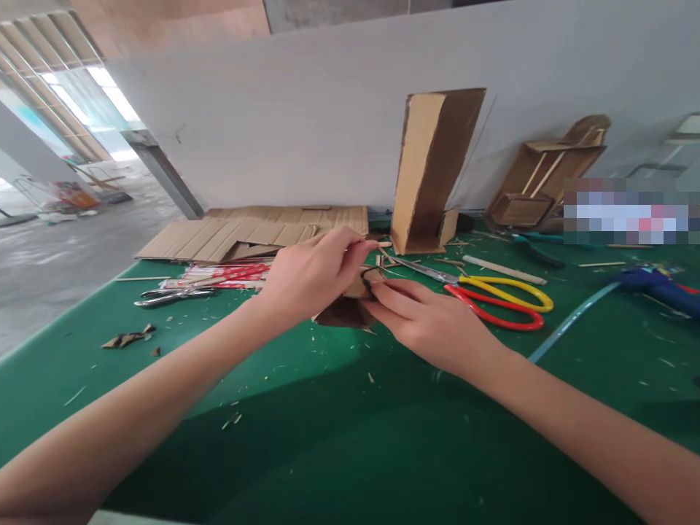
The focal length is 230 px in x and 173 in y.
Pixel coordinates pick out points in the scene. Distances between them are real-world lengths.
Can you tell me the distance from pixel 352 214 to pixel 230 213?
313 millimetres

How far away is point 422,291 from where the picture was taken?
0.211m

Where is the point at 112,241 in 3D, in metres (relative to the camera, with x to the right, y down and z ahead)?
(-2.088, -0.246, 1.902)

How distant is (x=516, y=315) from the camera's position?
0.309 meters

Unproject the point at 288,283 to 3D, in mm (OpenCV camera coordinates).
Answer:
(-50, 23, 183)

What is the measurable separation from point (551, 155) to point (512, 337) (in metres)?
0.397

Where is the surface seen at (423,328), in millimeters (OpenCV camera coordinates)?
(60, 71, 189)

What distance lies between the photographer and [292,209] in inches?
22.60

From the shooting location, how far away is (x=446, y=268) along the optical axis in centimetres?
40.6

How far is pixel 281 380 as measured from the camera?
0.834 ft

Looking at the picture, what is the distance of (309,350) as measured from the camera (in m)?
0.284

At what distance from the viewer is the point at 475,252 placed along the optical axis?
0.448 meters

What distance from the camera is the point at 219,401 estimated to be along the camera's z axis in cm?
23.6

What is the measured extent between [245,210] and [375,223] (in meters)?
0.339

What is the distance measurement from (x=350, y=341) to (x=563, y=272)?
1.215 feet

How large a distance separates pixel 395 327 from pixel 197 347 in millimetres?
164

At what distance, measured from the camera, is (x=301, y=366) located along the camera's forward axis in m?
0.268
